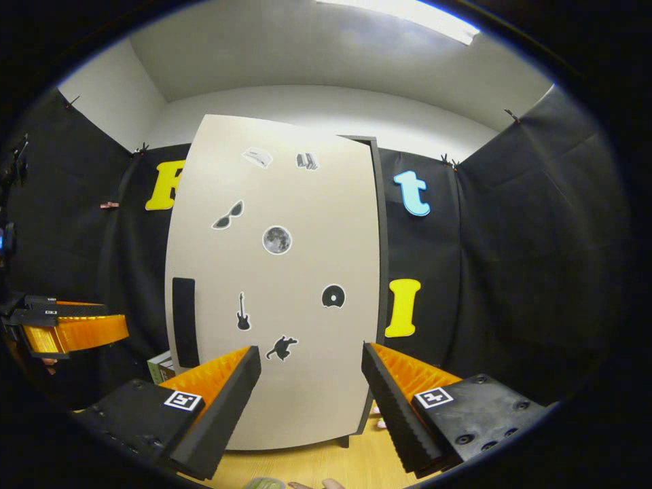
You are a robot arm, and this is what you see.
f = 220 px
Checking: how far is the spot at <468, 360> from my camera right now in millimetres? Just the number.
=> 776
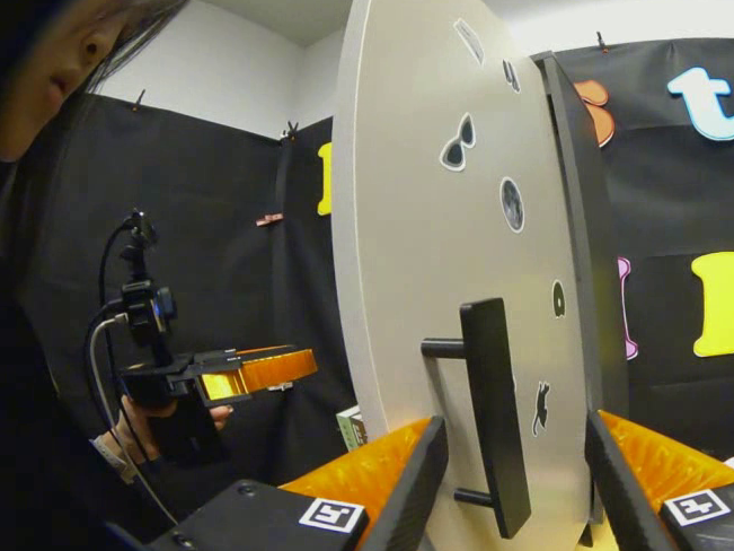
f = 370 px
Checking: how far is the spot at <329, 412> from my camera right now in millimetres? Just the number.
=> 1372
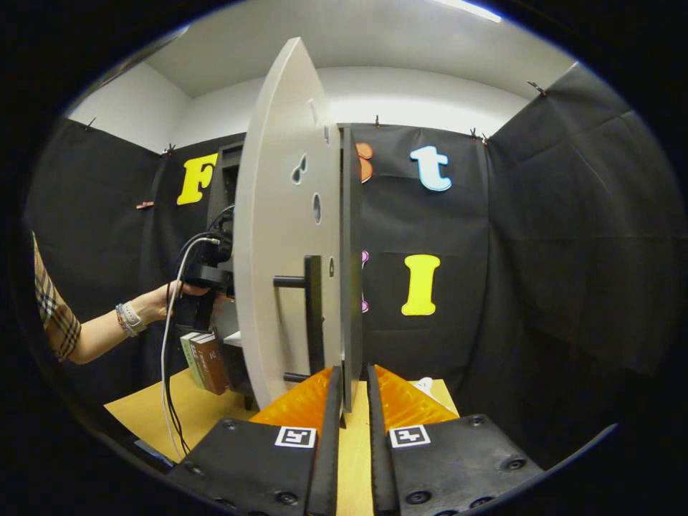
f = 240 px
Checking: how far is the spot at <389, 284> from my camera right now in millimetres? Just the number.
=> 1008
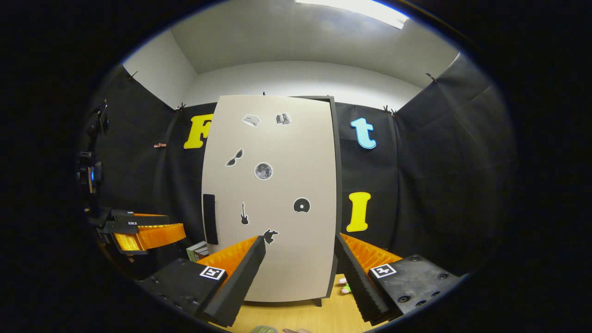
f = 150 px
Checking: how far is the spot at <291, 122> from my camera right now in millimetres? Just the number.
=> 438
